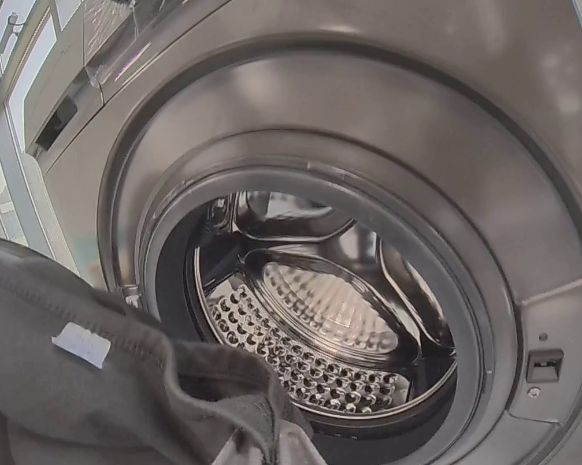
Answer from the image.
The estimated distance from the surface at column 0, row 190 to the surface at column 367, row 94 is 369.3 centimeters.
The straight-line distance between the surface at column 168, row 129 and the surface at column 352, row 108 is 13.7 centimeters.
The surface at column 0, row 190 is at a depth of 226.8 centimeters.
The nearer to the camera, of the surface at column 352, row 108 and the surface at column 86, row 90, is the surface at column 352, row 108.
